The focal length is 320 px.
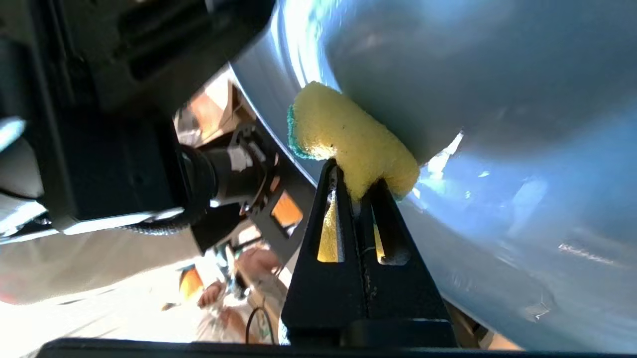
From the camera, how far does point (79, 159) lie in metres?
0.124

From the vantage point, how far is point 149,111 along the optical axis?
13.5 centimetres

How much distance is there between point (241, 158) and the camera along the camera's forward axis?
0.482 metres

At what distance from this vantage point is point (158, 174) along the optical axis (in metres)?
0.142

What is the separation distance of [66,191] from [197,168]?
29.2cm

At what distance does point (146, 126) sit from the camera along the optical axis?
0.143 meters

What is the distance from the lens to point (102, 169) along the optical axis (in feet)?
0.424

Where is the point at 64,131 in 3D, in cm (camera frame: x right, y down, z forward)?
(-9.7, -1.9, 12.1)

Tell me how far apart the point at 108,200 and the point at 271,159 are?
38.1 cm

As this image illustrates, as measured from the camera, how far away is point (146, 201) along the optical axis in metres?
0.136

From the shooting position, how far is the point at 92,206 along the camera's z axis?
0.402 ft

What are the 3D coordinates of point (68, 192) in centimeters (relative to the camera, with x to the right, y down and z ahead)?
(-9.5, 0.4, 12.0)

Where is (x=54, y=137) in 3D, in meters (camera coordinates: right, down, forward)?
(-0.100, -0.016, 0.120)

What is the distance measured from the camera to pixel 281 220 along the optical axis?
1.673 ft
